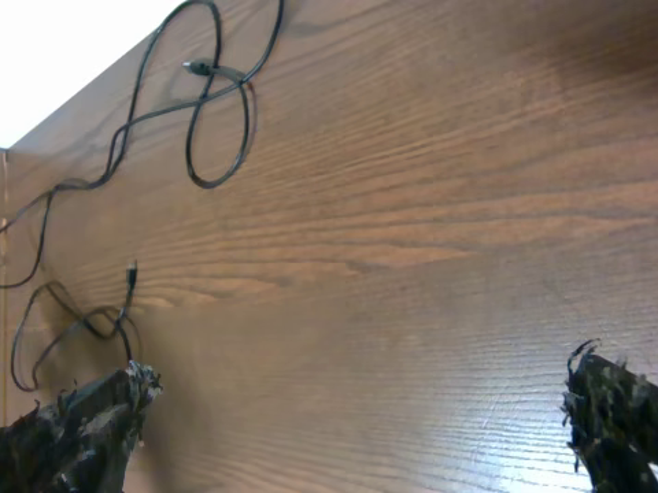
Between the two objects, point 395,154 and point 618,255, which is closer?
point 618,255

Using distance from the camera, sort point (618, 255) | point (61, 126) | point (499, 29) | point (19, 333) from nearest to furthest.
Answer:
point (618, 255), point (499, 29), point (61, 126), point (19, 333)

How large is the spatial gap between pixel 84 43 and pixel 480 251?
575 mm

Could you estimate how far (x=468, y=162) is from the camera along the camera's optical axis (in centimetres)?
30.7

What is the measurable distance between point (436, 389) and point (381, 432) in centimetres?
5.9

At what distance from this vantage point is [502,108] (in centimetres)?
29.5

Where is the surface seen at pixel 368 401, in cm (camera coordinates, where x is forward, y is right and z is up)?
(34.7, 3.1, -12.2)

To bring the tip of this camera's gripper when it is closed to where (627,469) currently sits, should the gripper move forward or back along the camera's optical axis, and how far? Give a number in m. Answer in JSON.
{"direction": "back", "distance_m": 0.025}

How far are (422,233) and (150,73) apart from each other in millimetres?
431

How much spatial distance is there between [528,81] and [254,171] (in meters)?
0.256

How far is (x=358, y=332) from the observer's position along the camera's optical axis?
0.355 meters

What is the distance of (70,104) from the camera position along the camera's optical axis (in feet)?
2.289

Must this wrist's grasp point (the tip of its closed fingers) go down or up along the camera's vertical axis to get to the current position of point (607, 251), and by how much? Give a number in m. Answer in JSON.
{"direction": "up", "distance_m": 0.032}

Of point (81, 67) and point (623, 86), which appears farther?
point (81, 67)

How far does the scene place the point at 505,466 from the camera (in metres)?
0.282

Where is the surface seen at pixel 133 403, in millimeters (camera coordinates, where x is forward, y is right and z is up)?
(96, -42, -34)

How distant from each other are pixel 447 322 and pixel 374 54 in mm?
220

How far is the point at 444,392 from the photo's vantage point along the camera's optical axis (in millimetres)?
309

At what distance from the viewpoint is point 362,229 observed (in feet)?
1.173

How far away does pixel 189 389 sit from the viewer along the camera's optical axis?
0.481 meters

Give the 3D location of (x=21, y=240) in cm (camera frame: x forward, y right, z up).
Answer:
(78.9, -53.9, 1.1)

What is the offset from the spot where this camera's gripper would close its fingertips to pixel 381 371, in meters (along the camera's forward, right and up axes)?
(0.246, 0.038, -0.062)

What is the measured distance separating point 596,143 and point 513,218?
0.065 metres

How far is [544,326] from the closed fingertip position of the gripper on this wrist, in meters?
0.222

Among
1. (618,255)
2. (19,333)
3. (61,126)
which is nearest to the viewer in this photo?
(618,255)

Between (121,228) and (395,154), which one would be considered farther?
(121,228)

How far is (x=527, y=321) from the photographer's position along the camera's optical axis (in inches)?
10.96
